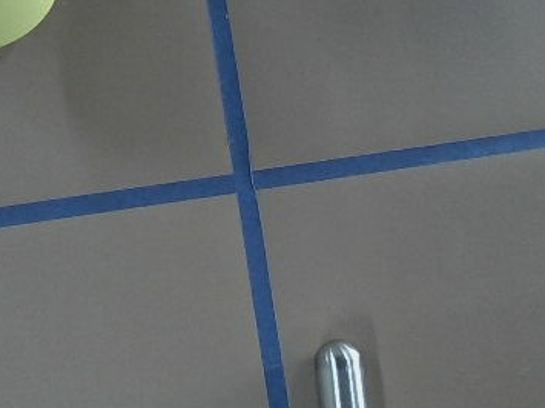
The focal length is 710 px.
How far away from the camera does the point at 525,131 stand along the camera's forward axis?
369mm

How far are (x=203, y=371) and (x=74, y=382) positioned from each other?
61 mm

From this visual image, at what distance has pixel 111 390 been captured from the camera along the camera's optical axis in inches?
13.37

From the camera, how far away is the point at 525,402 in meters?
0.36

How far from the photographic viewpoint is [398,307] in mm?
355

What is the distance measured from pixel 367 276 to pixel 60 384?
0.16 meters

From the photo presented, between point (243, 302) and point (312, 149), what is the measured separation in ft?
0.27

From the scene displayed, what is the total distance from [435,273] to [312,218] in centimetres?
6.8

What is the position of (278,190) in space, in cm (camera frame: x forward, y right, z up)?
(35.5, 0.3, 0.6)

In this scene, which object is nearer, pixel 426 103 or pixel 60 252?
pixel 60 252

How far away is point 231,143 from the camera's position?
355 millimetres

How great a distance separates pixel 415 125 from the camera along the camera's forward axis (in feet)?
1.19

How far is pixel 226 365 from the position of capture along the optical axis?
345 millimetres

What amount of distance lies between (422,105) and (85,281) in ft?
0.62

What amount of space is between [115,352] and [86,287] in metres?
0.03

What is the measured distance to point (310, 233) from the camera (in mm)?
354

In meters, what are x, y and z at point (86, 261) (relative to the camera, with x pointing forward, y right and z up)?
(0.344, -0.089, -0.028)

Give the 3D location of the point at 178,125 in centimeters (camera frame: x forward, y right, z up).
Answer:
(35.3, -4.6, 3.9)

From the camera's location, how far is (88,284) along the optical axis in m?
0.34
